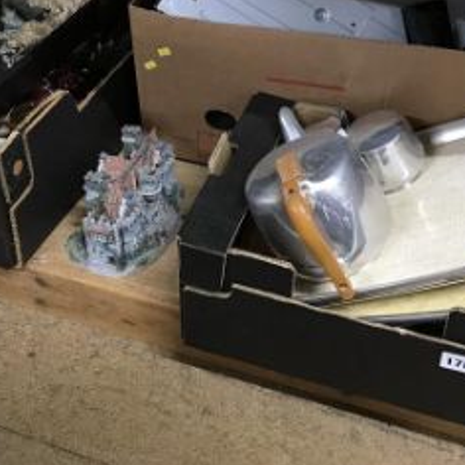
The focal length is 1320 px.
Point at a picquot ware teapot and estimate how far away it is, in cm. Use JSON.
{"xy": [318, 203], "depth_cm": 121.1}
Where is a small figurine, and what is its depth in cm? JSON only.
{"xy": [129, 205], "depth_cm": 140.3}
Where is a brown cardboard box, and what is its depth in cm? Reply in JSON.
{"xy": [296, 71], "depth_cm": 138.4}
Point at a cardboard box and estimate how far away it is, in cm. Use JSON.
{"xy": [365, 351], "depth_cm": 122.7}
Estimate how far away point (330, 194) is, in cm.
121.3
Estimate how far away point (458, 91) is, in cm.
133.3
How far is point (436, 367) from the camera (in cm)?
120.7
